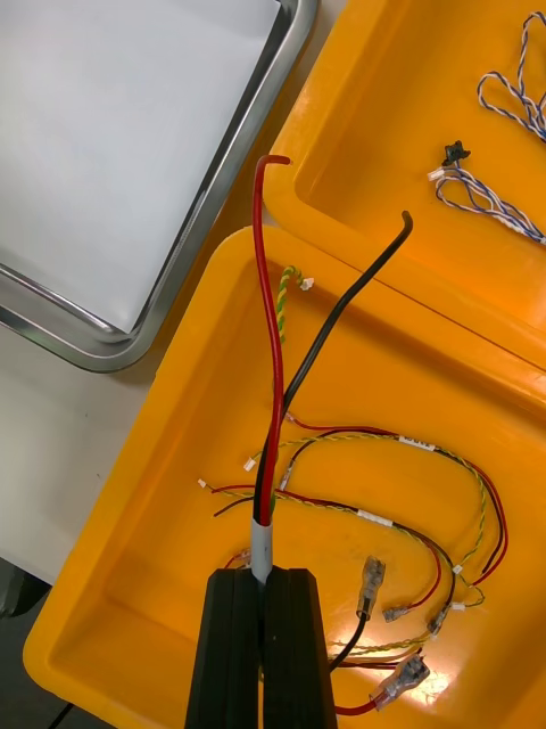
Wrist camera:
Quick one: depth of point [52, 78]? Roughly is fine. 0.27 m
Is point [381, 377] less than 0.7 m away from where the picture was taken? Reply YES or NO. YES
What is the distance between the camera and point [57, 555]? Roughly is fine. 0.34 m
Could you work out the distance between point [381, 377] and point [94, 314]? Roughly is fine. 0.19 m
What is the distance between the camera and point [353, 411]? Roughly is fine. 0.29 m
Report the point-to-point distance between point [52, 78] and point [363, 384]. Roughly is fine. 0.27 m
